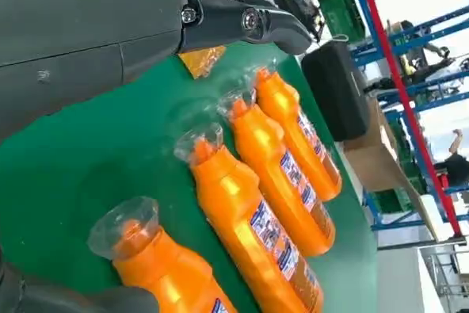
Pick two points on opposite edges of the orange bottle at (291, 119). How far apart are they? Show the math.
True span ≈ 26.1 cm
Edges: (258, 69), (339, 192)
Span in pixels = √((339 - 258)² + (192 - 69)²) = 147 px
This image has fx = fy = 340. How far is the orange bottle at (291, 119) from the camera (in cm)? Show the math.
Depth = focal length × true span / span in pixels = 340 × 26.1 / 147 = 60.4 cm
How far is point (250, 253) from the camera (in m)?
0.382
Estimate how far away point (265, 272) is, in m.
0.386
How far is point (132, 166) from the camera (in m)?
0.347
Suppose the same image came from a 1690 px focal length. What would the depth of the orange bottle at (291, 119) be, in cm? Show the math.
Depth = focal length × true span / span in pixels = 1690 × 26.1 / 147 = 300.1 cm
